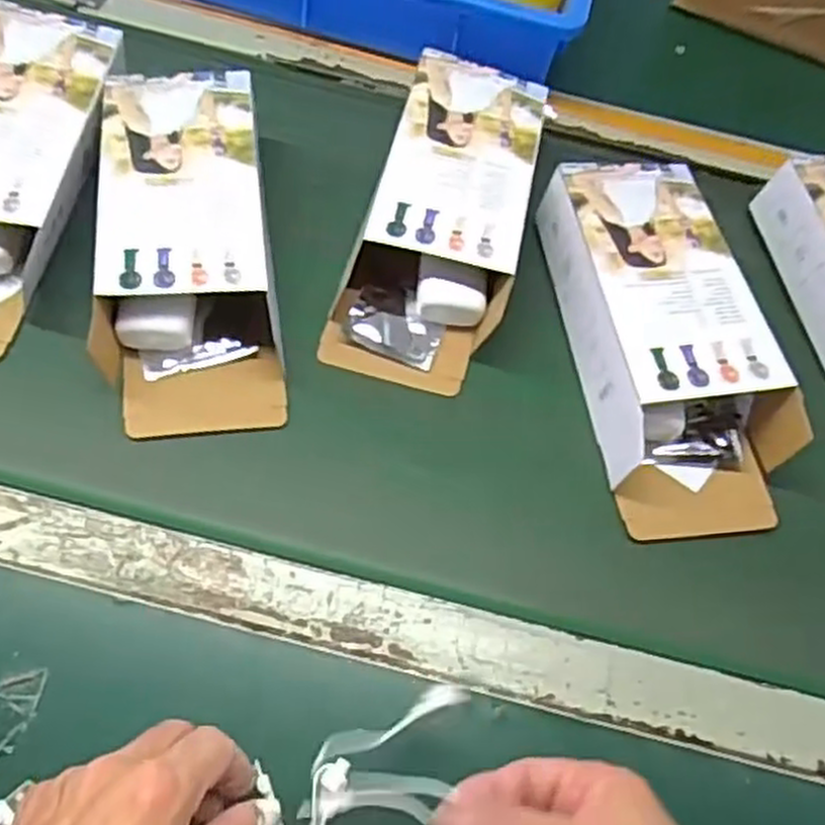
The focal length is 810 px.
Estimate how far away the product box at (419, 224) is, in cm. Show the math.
Endpoints: (501, 73), (390, 383)
Real span: about 22.6 cm
Span in pixels = sqrt((501 - 390)^2 + (383 - 73)^2) = 329 px
Depth = focal length * real span / span in pixels = 810 * 22.6 / 329 = 55.6 cm
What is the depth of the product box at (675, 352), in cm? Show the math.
Endpoints: (627, 162), (732, 534)
Real span: about 25.0 cm
Span in pixels = sqrt((732 - 627)^2 + (534 - 162)^2) = 387 px
Depth = focal length * real span / span in pixels = 810 * 25.0 / 387 = 52.3 cm
